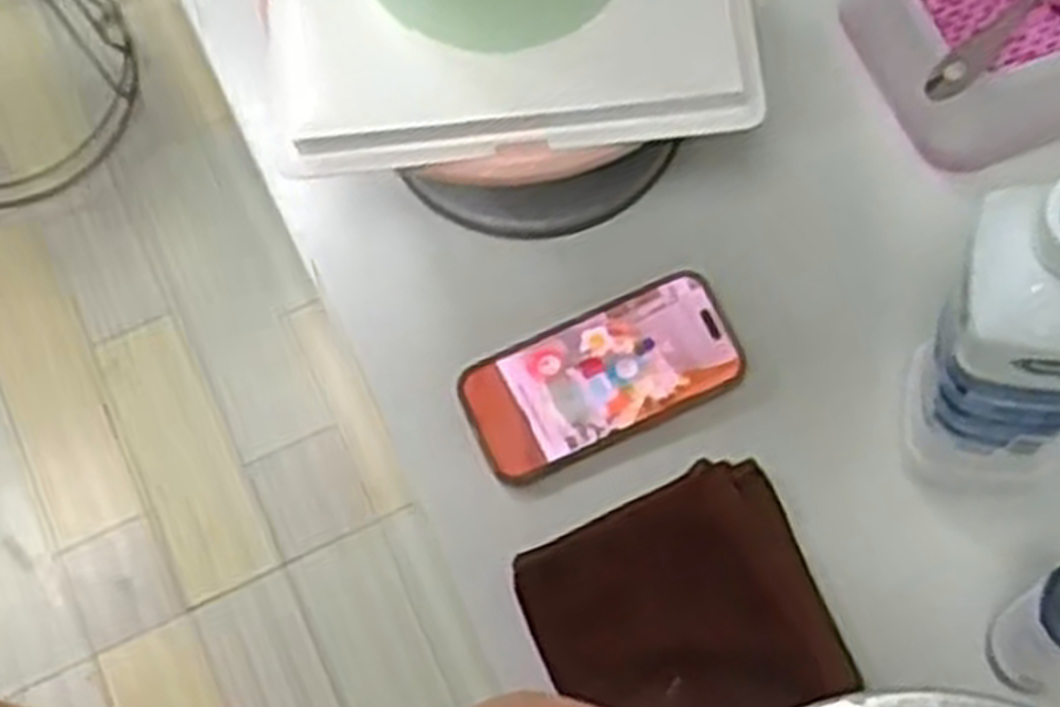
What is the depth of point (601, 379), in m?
0.699
